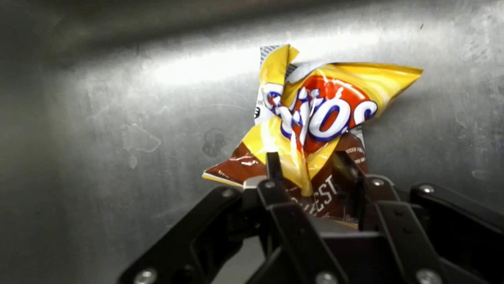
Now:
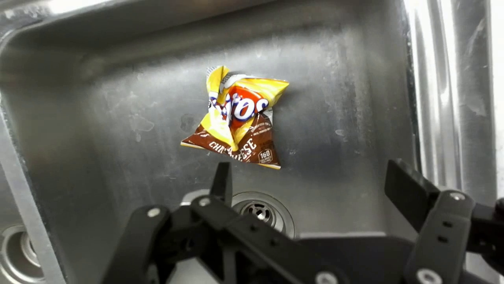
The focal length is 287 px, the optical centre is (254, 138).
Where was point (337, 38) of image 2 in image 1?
[490, 10]
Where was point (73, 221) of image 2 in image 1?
out of view
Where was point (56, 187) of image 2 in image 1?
out of view
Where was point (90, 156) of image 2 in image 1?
[49, 186]
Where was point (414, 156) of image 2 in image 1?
out of view
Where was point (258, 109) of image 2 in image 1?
[356, 119]
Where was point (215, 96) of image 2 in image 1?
[279, 91]
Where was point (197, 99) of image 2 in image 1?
[233, 106]
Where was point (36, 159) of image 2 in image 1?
out of view
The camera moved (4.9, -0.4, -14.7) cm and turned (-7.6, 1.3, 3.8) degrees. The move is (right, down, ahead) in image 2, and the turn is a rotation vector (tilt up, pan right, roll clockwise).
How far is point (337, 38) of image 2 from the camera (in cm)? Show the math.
In image 1: (490, 10)
Lens distortion: small
With the camera's turn undone = (490, 10) rotated by (7.6, -1.3, -3.8) degrees = (486, -52)
Parallax in x = 486 - 337 = 149 px
Pixels from centre = 486 - 254 = 232 px
Depth = (focal length * move right - pixels from centre * move ahead) / parallax = (287 * 4.9 - 232 * (-14.7)) / 149 = (1406.3 - (-3410.4)) / 149 = 4816.7 / 149 = 32.3 cm
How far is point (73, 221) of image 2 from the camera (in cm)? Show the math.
In image 1: out of view, so can't triangulate
Depth by eye ≈ 32.6 cm
